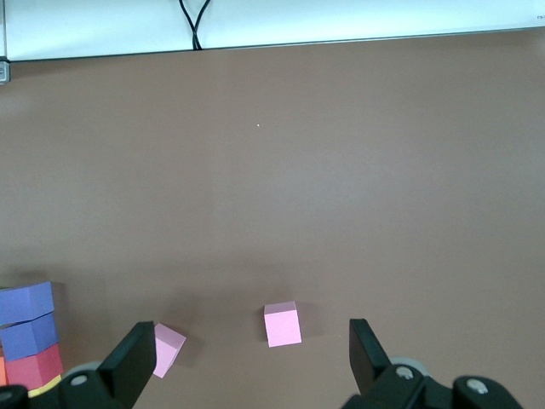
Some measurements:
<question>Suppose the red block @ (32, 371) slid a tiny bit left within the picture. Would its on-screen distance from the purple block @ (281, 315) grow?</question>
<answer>yes</answer>
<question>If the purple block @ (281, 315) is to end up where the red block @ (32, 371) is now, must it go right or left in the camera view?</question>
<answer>left</answer>
